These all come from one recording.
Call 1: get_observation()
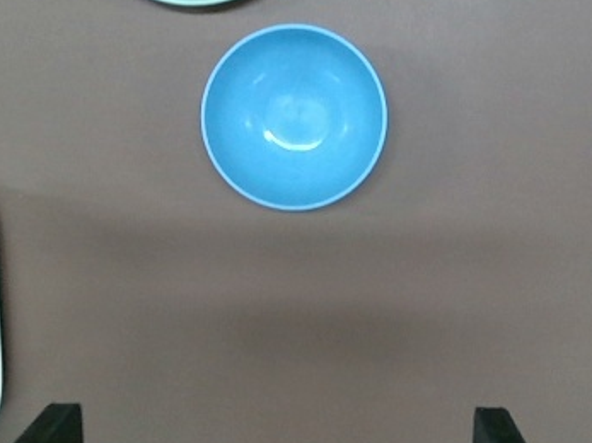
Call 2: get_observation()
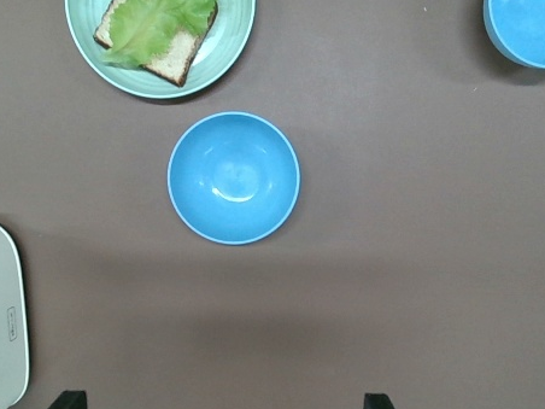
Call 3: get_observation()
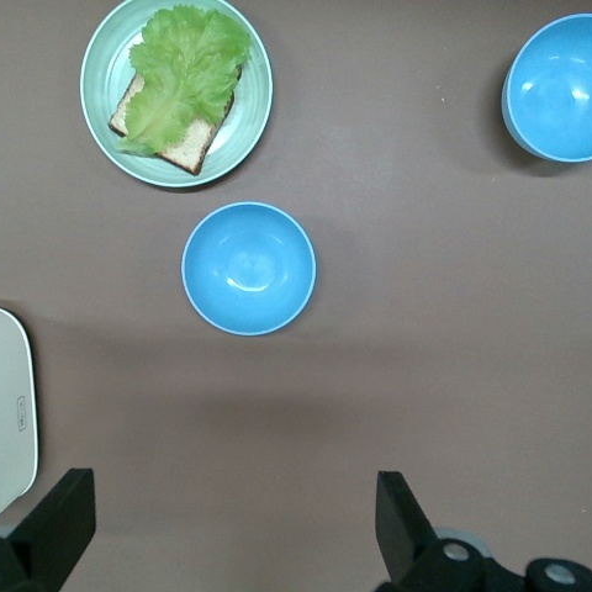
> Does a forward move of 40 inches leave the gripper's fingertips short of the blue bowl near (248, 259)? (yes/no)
no
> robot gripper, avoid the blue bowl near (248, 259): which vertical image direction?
down
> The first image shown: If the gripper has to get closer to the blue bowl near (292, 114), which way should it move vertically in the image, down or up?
up
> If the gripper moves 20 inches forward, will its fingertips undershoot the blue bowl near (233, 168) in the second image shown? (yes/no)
no
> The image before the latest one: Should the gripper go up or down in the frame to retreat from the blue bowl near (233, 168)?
down
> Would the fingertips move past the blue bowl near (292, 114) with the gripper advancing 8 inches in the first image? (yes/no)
no
